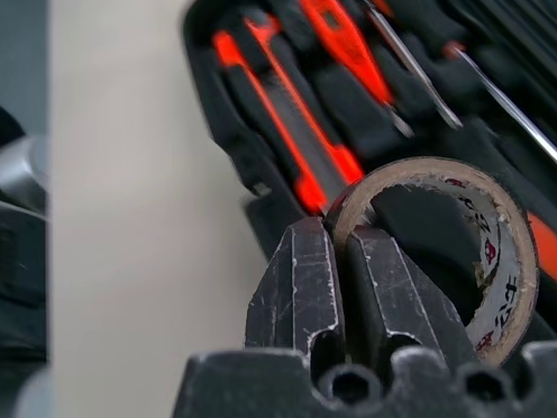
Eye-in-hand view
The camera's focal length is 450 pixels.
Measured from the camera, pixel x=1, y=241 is 362 millimetres away.
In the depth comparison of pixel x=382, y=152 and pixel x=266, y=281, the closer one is pixel x=266, y=281.
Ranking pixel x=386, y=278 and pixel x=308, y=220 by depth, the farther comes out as pixel x=308, y=220.
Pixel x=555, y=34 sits 184 millimetres from the camera.
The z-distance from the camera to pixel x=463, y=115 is 191 millimetres.
